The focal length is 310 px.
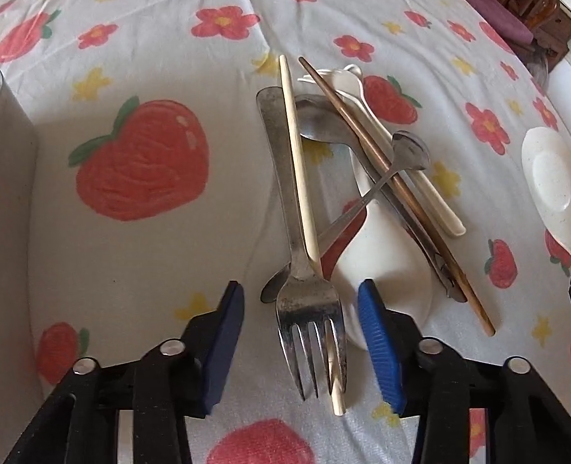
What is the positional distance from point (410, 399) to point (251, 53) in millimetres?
220

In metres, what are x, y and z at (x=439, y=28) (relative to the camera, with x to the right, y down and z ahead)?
(0.181, -0.239, 0.273)

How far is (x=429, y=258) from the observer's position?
0.16m

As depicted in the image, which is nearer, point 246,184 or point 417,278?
point 417,278

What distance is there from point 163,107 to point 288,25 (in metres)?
0.13

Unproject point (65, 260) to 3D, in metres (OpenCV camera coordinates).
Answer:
(-0.110, 0.016, 0.126)

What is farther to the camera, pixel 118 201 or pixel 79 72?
pixel 79 72

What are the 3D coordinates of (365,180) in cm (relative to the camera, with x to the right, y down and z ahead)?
(4.5, -2.9, 16.7)

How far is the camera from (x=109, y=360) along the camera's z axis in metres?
0.12

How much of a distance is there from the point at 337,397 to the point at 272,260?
0.236ft

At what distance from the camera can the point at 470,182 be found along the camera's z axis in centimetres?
19.0

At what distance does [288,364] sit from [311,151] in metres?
0.11

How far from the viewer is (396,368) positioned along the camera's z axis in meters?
0.07

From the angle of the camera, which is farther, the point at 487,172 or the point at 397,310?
the point at 487,172

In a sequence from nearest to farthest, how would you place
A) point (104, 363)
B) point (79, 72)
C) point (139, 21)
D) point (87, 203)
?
point (104, 363)
point (87, 203)
point (79, 72)
point (139, 21)

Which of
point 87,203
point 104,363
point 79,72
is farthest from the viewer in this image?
point 79,72

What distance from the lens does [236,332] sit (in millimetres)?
106

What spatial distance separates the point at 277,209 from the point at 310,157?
0.04 metres

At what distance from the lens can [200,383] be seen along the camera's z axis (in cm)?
7.3

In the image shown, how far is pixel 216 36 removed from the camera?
0.638 feet

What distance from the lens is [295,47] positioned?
0.667ft

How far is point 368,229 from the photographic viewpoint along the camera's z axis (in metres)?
0.14

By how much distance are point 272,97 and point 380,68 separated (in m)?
0.10
